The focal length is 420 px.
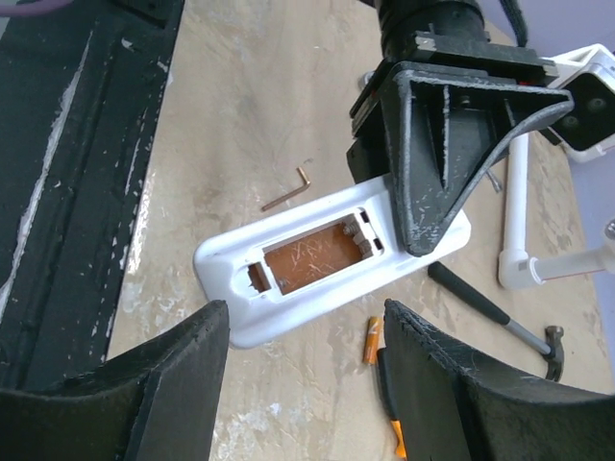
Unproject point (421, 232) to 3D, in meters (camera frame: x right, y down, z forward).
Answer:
(0.050, 0.001, 0.183)

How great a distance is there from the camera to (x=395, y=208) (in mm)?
192

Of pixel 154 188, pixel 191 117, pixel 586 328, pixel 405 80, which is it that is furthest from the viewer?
pixel 586 328

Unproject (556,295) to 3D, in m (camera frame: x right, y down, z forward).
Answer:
(0.359, 0.093, 0.591)

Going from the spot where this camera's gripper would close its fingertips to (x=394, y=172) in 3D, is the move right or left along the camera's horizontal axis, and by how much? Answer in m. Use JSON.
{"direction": "right", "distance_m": 0.040}

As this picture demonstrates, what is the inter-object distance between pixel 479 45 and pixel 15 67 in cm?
29.4

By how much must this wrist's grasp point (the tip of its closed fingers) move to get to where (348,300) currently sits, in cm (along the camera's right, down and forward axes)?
(1.7, 0.1, 2.9)

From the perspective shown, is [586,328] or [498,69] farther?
[586,328]

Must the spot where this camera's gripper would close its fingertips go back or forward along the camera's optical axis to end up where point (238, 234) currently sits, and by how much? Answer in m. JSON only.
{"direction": "forward", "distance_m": 0.024}

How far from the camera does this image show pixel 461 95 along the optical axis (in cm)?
20.0

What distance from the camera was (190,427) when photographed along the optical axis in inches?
3.73

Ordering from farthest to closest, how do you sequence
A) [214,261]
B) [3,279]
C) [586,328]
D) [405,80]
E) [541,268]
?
[586,328]
[541,268]
[3,279]
[405,80]
[214,261]

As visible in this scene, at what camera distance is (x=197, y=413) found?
0.099 m

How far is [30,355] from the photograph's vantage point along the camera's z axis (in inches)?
9.54

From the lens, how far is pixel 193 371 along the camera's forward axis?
9.6 centimetres

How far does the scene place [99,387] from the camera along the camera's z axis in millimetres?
69

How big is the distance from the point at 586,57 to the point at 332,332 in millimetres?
263

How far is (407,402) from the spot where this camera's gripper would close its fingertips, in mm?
50

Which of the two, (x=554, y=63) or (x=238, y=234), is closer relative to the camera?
(x=238, y=234)

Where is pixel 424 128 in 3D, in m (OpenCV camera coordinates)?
(0.055, -0.049, 0.198)

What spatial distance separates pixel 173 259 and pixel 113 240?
0.042m

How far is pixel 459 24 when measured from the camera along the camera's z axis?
0.722 feet

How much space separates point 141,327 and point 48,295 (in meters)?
0.059

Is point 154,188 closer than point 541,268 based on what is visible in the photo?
Yes

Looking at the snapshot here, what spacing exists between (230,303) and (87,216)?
6.74 inches

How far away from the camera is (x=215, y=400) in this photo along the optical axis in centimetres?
12.0

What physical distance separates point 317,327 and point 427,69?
0.230 meters
